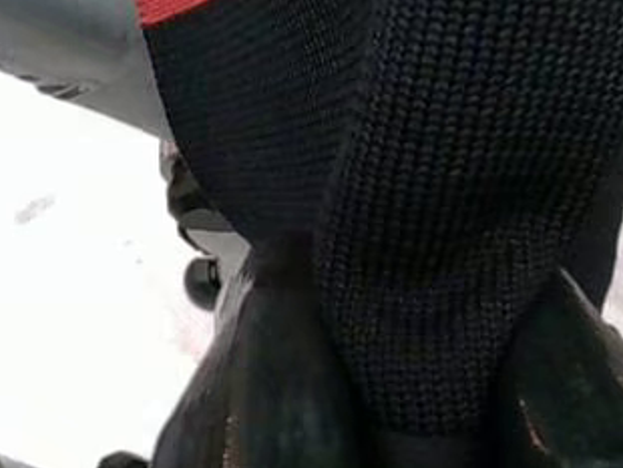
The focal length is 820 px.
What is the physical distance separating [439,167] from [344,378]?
0.018 meters

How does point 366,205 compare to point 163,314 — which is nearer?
point 366,205

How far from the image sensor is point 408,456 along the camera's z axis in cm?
6.4

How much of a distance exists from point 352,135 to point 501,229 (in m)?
0.014

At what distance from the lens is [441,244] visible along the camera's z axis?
0.063 m

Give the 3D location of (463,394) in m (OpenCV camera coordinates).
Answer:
(0.012, 0.013, 0.064)

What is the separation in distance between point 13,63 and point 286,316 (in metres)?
0.299

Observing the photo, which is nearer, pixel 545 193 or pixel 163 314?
pixel 545 193

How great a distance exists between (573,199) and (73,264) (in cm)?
100.0

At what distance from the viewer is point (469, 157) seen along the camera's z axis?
6.1 centimetres

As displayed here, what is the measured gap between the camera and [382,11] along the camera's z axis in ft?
0.203

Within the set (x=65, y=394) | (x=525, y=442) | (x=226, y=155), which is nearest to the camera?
(x=525, y=442)

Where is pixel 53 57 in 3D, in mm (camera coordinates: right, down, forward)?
(-101, -69, 328)

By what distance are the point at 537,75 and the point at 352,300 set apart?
22 mm

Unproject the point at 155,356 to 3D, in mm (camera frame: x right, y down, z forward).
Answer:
(-182, 145, 955)

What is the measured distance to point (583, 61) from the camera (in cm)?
6.1

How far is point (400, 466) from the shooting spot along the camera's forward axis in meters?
0.064

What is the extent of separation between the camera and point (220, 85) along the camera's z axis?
0.107 metres

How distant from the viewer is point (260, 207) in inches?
4.25

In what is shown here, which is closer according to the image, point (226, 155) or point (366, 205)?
point (366, 205)

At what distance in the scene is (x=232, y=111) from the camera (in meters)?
0.107

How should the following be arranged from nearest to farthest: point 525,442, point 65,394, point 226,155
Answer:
point 525,442
point 226,155
point 65,394

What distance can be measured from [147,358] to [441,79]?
0.932 m
